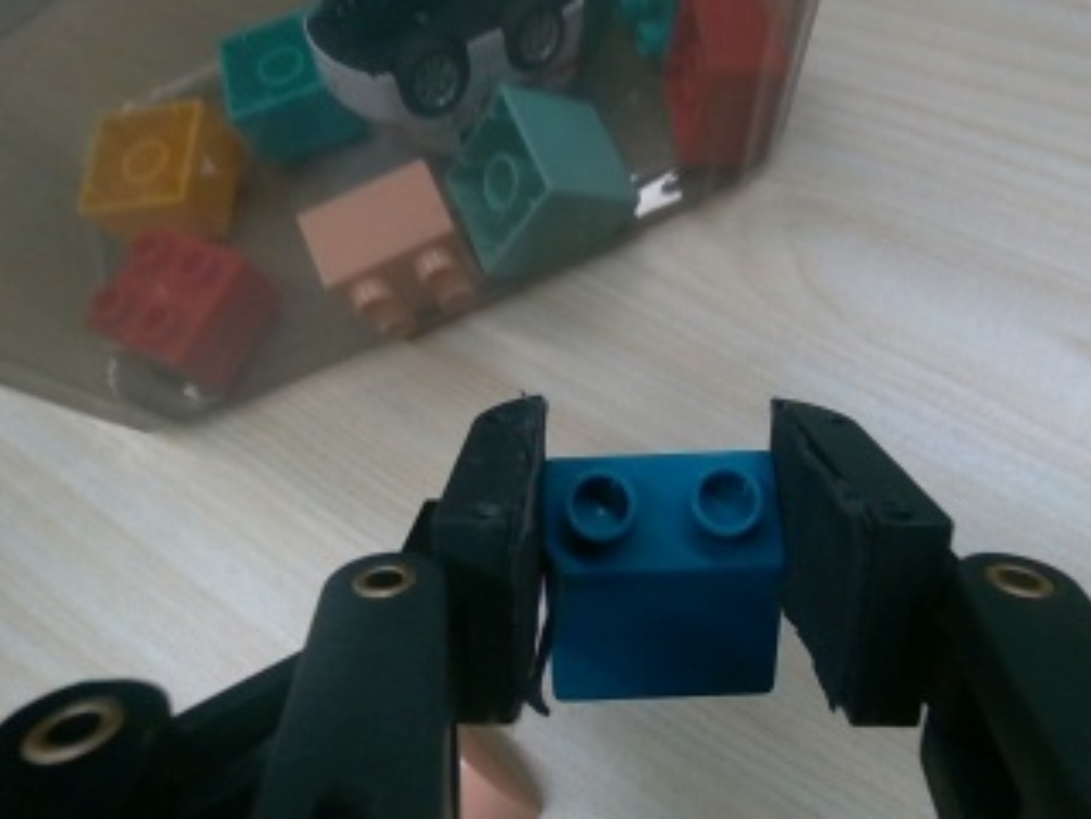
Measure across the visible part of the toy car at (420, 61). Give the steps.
Real span ≈ 4.5 cm
Opposite edges: (318, 61), (574, 61)
Apparent span = 574 - 318 = 256 px
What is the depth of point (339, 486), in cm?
18.2
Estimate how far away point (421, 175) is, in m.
0.144
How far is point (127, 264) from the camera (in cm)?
13.3
